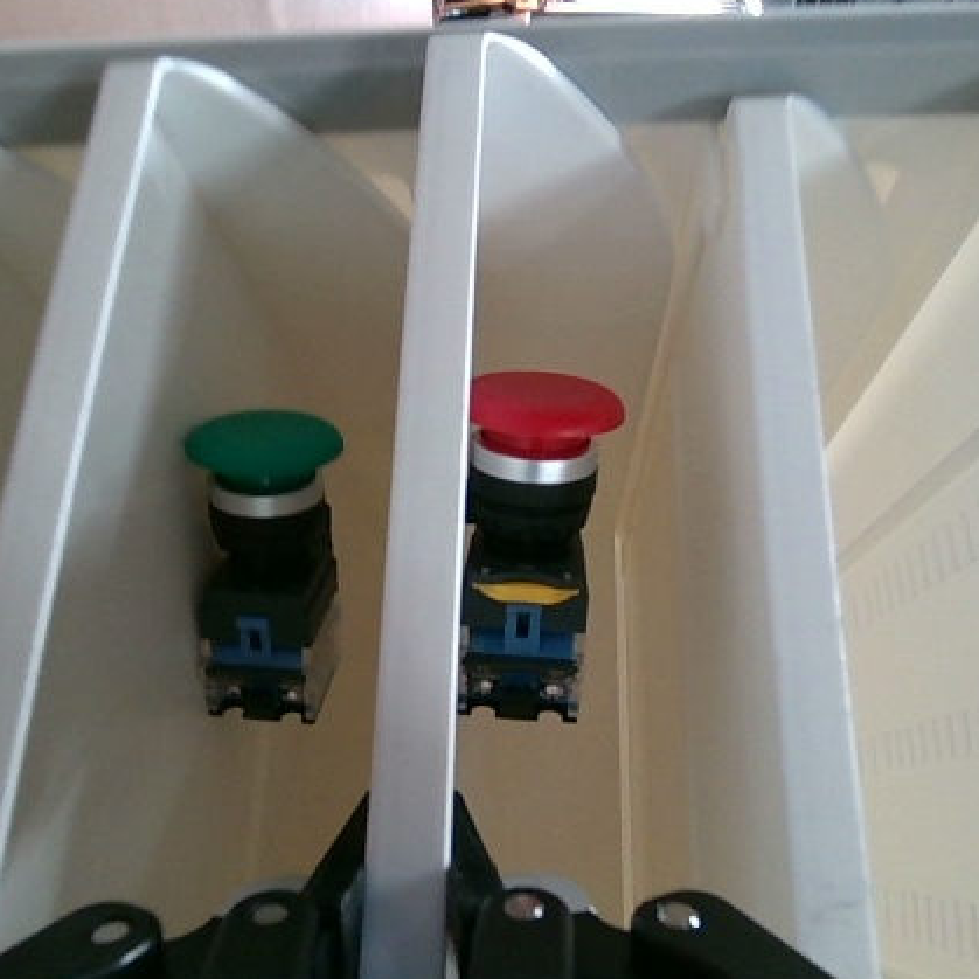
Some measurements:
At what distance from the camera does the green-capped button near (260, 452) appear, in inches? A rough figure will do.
It's about 9 inches away.

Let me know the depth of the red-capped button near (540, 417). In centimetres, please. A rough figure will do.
It's about 20 centimetres away.

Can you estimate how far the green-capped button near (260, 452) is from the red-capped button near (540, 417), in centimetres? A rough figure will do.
About 7 centimetres apart.

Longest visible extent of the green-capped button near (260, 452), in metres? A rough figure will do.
Around 0.04 metres long.

